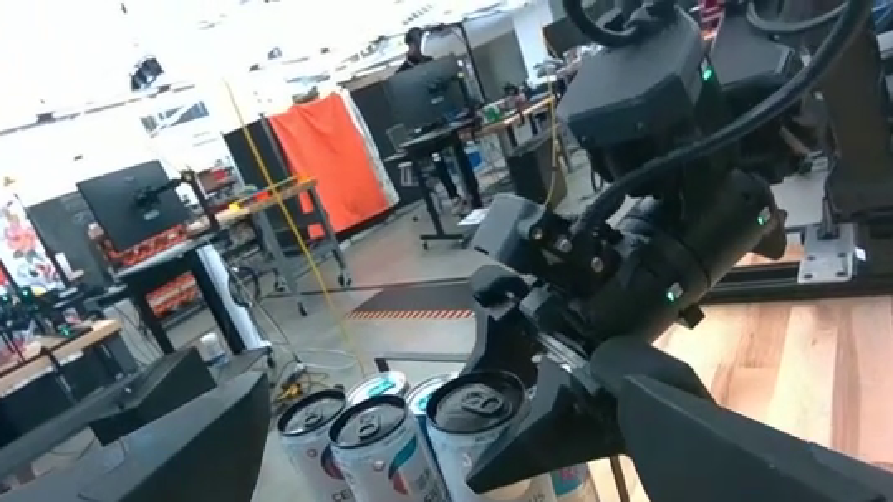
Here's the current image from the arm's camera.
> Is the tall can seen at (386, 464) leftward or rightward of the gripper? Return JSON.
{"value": "left"}
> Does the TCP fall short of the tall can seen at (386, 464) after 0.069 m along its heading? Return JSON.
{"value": true}
